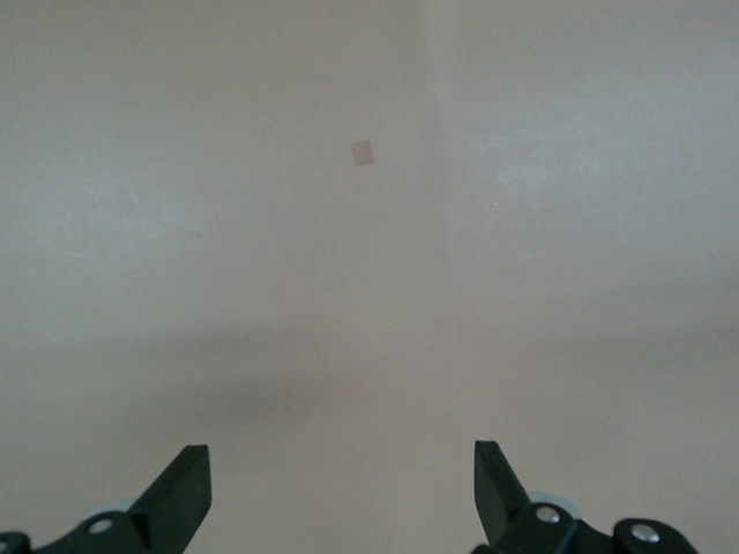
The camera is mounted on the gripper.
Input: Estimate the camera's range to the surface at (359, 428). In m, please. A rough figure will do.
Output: Approx. 0.59 m
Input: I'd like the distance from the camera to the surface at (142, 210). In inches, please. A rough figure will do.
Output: Approx. 23 in
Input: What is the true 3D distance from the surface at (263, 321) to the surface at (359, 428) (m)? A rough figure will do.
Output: Approx. 0.19 m
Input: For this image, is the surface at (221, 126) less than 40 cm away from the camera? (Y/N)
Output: N
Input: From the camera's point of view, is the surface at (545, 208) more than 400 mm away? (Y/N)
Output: Y
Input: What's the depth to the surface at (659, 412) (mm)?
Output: Approx. 581 mm
